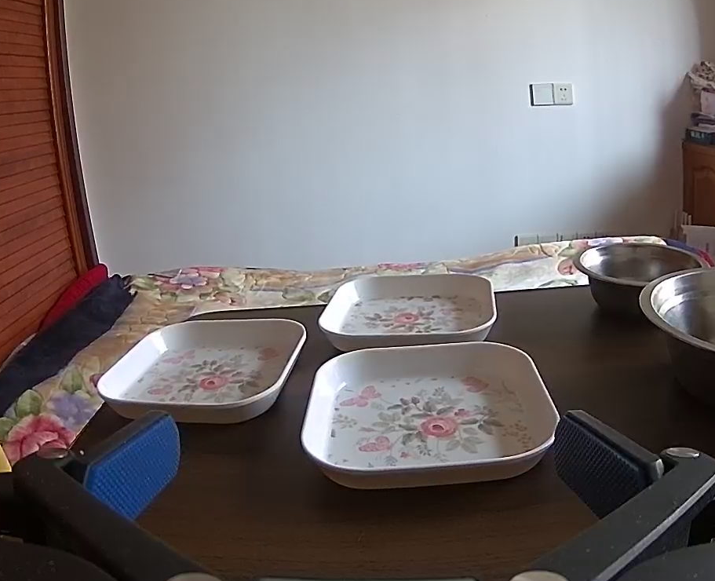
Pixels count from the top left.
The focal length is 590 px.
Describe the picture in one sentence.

A gripper with blue pads faces a dark tabletop holding three white floral trays and two metal bowls, with flowered fabric and a plain pale wall behind.

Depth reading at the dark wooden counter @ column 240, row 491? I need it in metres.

About 0.32m.

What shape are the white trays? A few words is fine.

square-ish with rounded corners

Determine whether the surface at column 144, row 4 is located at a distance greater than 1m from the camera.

Yes.

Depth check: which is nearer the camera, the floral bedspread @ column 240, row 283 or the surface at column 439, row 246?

The floral bedspread @ column 240, row 283.

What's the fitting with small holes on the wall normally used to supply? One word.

electricity

